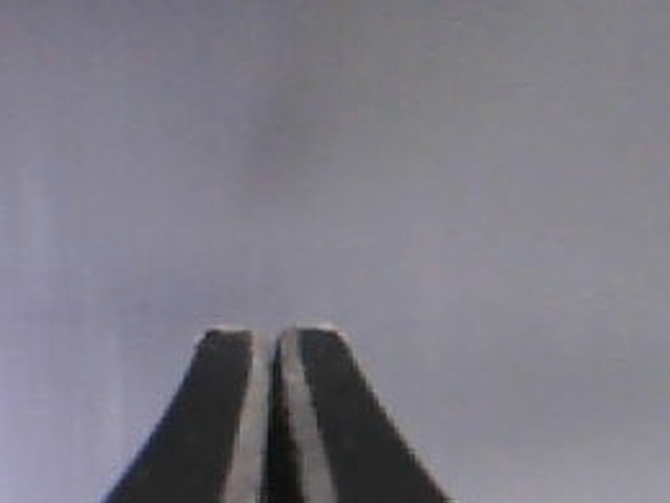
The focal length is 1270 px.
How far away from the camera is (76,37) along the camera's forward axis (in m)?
0.120

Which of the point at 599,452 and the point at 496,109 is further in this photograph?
the point at 599,452

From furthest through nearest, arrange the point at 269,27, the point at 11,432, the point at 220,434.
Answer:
the point at 11,432 → the point at 269,27 → the point at 220,434

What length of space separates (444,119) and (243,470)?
56mm

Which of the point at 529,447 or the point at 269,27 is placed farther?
the point at 529,447

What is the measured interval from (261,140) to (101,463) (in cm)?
8.0

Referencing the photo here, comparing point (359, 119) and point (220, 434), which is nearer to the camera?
point (220, 434)

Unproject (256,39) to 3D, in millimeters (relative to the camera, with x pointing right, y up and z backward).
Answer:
(-8, 21, -125)

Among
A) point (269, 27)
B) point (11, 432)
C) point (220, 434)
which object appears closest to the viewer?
point (220, 434)

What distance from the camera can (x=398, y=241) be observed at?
5.84 inches

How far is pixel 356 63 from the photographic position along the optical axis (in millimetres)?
129

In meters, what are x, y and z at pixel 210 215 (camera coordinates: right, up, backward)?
(-0.014, 0.004, -0.140)

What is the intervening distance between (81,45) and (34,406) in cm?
5.3

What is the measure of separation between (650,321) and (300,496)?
86 mm

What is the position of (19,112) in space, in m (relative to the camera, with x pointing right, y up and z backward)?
(-0.031, 0.014, -0.124)

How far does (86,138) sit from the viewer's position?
0.421 feet

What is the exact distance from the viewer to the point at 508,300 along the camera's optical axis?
159mm

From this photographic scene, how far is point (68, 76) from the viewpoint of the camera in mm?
122

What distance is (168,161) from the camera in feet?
0.437

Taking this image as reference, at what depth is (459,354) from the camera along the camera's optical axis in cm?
16.5

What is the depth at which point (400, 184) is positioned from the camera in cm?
14.2
